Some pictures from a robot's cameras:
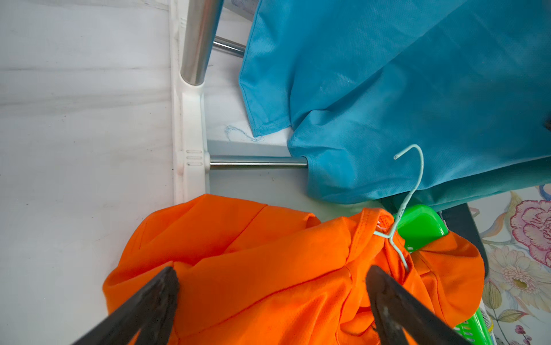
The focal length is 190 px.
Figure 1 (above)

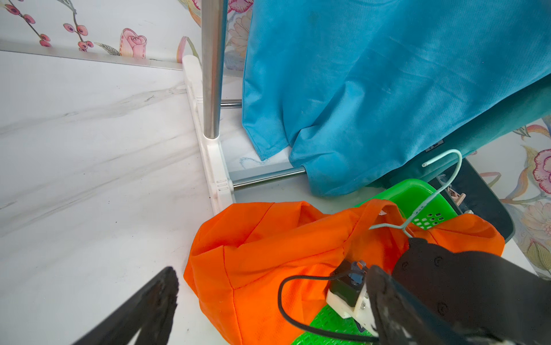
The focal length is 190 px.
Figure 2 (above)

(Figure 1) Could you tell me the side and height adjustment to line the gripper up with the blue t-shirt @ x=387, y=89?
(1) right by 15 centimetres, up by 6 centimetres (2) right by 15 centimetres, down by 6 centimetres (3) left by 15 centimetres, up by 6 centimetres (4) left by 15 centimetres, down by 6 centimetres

(1) right by 15 centimetres, up by 6 centimetres

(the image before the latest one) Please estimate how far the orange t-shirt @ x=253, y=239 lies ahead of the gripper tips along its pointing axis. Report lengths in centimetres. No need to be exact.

4 centimetres.

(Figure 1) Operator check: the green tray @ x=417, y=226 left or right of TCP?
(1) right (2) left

(1) right

